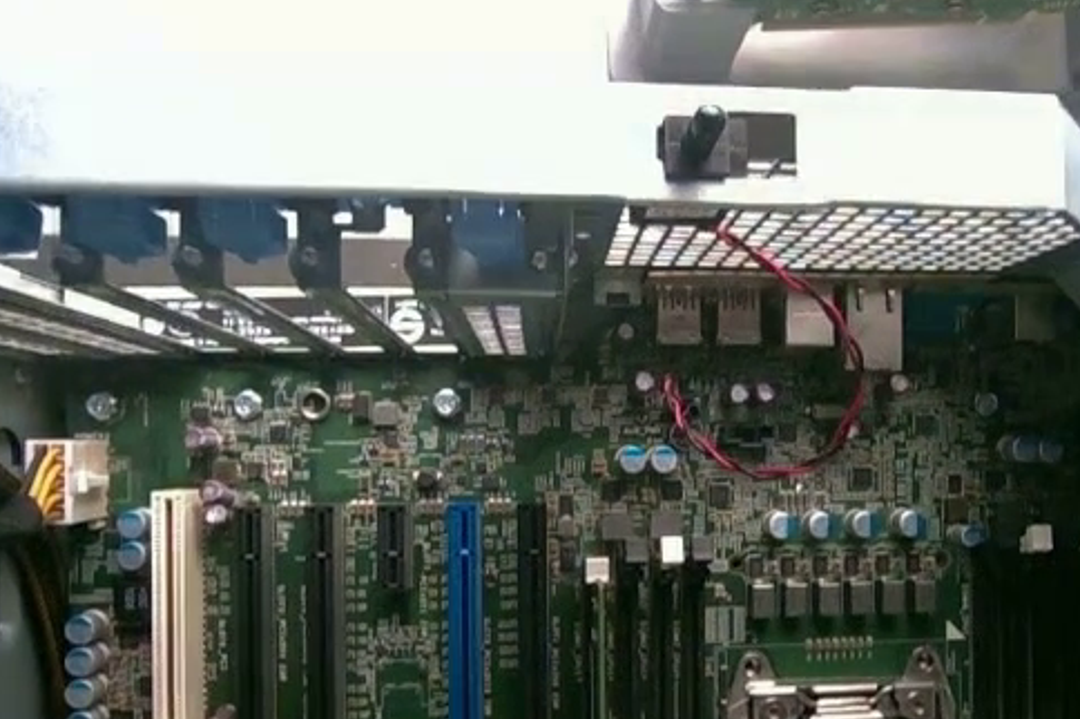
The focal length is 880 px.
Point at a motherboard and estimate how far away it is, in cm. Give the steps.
Position in the image: (407, 610)
Edges: (78, 676), (970, 586)
Size in pixels = √((970 − 78)² + (676 − 586)²) = 897 px
Physical size ≈ 27.5 cm
Depth = focal length × physical size / size in pixels = 880 × 27.5 / 897 = 27.0 cm
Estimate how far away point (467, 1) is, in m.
0.278
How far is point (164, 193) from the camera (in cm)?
11.8
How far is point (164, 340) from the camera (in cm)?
23.5
